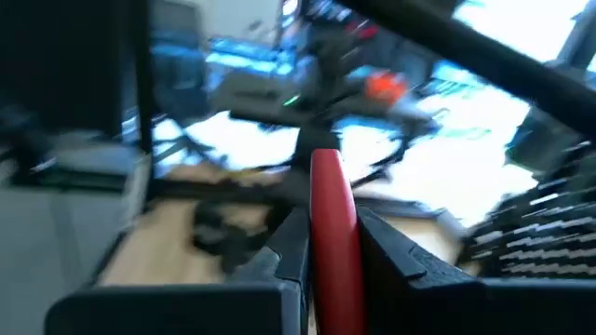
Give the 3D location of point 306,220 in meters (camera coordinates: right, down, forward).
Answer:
(0.001, 0.016, 0.092)

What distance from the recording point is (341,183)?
0.313 feet

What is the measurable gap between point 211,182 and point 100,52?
73.83 inches

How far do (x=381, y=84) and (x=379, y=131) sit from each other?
0.542 feet

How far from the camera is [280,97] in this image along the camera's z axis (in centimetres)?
116.1

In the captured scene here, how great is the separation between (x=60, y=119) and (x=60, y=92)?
0.671 feet

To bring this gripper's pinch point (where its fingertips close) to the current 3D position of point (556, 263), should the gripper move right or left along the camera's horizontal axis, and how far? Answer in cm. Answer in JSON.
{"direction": "right", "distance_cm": 30.8}

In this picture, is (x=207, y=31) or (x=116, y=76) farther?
(x=207, y=31)

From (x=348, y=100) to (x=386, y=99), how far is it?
14.8cm

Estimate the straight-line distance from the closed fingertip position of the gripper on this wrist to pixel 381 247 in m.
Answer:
0.038

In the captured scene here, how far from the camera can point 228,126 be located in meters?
1.002

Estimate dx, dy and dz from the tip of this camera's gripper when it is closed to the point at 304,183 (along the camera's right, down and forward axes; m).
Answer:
(-0.009, -0.004, 0.175)

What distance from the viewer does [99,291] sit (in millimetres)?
34

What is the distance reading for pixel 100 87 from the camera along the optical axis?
2090 mm

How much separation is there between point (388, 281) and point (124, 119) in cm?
255.0

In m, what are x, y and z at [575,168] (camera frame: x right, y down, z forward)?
(0.325, 0.001, 0.357)

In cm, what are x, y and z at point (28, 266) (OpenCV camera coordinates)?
(-44.1, 15.8, 47.8)

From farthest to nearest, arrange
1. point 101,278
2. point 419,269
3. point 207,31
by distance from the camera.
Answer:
point 207,31 → point 101,278 → point 419,269

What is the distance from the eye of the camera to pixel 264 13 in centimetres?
245.3

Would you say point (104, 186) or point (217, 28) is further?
point (217, 28)

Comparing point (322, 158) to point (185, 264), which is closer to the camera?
point (322, 158)

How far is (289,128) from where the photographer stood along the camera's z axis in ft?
3.330

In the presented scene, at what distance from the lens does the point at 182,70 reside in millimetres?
2346

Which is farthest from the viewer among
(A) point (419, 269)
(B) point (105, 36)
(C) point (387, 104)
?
(B) point (105, 36)

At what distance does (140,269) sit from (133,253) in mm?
42

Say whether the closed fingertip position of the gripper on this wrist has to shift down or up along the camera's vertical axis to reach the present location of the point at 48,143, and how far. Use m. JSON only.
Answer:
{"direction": "up", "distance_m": 0.070}

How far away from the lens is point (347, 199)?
0.302 ft
